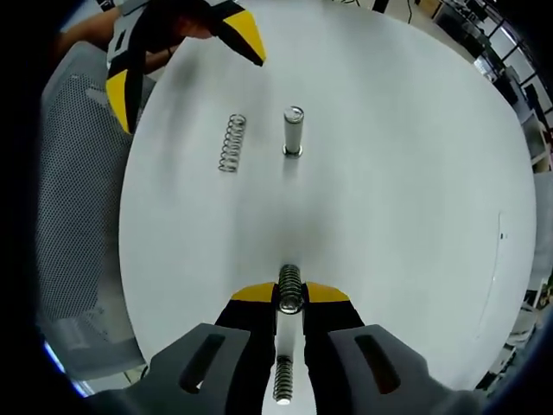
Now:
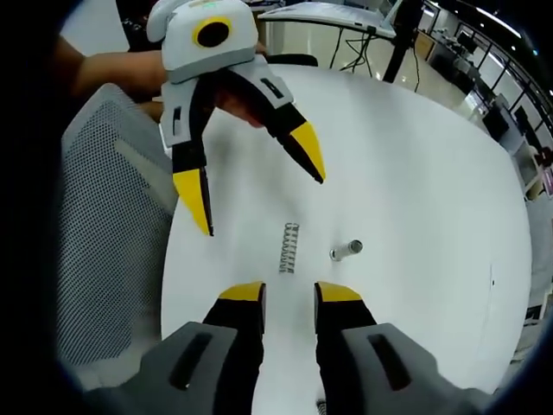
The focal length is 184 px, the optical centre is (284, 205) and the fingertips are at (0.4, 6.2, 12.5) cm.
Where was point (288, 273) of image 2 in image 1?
[230, 173]
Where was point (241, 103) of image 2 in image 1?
[193, 21]
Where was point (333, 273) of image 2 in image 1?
[286, 175]
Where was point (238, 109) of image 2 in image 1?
[193, 28]
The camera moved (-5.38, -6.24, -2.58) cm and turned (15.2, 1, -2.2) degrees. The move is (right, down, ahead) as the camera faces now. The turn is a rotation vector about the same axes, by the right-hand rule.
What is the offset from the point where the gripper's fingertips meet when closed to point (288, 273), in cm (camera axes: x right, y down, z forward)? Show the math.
In image 1: (230, 173)
Lens distortion: small
With the camera's turn undone = (230, 173) rotated by (-15.2, -1, 2.2) degrees = (227, 220)
Disparity in x = 227 - 288 = -61 px
Pixels from centre = 227 - 284 = -57 px
Depth = (focal length * move right - pixels from centre * move ahead) / disparity = (184 * (-5.38) - (-57) * (-2.58)) / (-61) = (-989.92 - 147.06) / (-61) = -1136.98 / (-61) = 18.6 cm
Right of the camera ~ 0.5 cm
Down from the camera ~ 7.3 cm
From the fingertips = (right, down, depth) - fingertips = (0.5, 7.3, 18.6) - (0.4, 6.2, 12.5) = (0.1, 1.1, 6.1) cm
Would the fingertips close on that exact spot? no
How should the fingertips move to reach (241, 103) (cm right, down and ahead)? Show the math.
In image 1: (193, 21)
Lens distortion: too large to triangulate
Depth by eye ~ 14.0 cm
Right of the camera ~ -3.7 cm
Down from the camera ~ -8.9 cm
From the fingertips = (right, down, depth) - fingertips = (-3.7, -8.9, 14.0) - (0.4, 6.2, 12.5) = (-4.1, -15.1, 1.5) cm
Would the fingertips close on that exact spot? no
